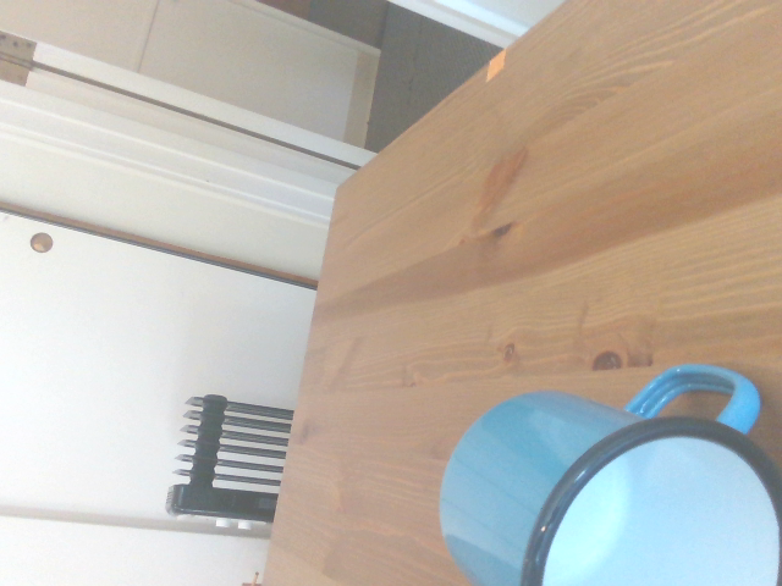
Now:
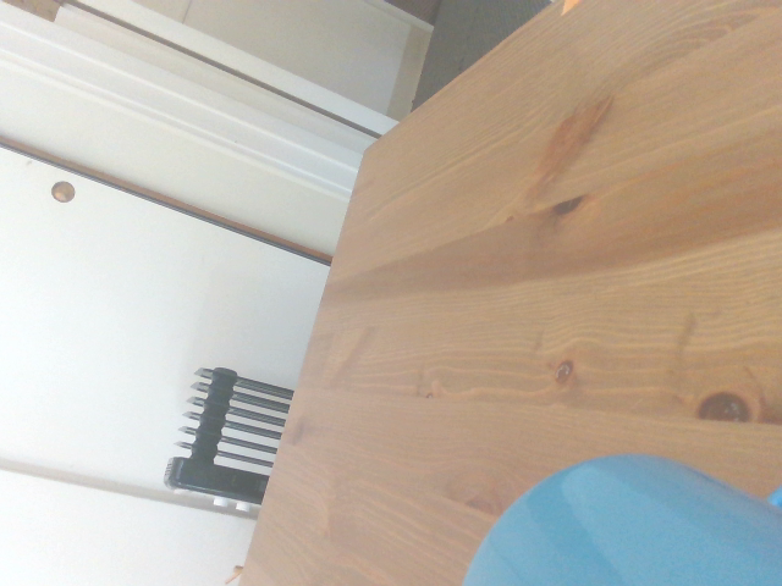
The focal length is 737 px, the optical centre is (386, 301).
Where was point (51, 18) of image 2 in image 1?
[22, 83]
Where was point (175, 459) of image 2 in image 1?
[175, 487]
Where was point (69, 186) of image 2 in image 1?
[46, 236]
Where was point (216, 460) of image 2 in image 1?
[215, 483]
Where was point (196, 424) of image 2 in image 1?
[192, 451]
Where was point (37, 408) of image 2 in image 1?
[35, 452]
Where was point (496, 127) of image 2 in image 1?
[445, 169]
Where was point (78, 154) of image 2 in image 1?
[53, 203]
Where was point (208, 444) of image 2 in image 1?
[205, 469]
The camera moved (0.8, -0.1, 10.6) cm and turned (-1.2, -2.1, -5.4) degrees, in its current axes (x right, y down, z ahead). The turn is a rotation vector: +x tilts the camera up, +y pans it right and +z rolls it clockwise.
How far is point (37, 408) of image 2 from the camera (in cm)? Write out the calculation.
Same point in image 1: (35, 452)
Lens distortion: small
Corrected for the turn = (35, 452) rotated by (1.2, 2.1, 5.4) degrees = (57, 402)
Shift in x = 57 − 37 = 20 px
Pixels from centre = 57 − 386 = -329 px
Depth = (focal length × move right − pixels from centre × move ahead) ÷ shift = (737 × 0.8 − (-329) × 10.6) ÷ 20 = (589.6 − (-3487.4)) ÷ 20 = 4077 ÷ 20 = 203.8 cm
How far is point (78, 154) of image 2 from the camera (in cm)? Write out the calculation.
Same point in image 1: (53, 203)
Lens distortion: small
Corrected for the turn = (53, 203) rotated by (1.2, 2.1, 5.4) degrees = (95, 160)
Shift in x = 95 − 78 = 17 px
Pixels from centre = 95 − 386 = -291 px
Depth = (focal length × move right − pixels from centre × move ahead) ÷ shift = (737 × 0.8 − (-291) × 10.6) ÷ 17 = (589.6 − (-3084.6)) ÷ 17 = 3674.2 ÷ 17 = 216.1 cm
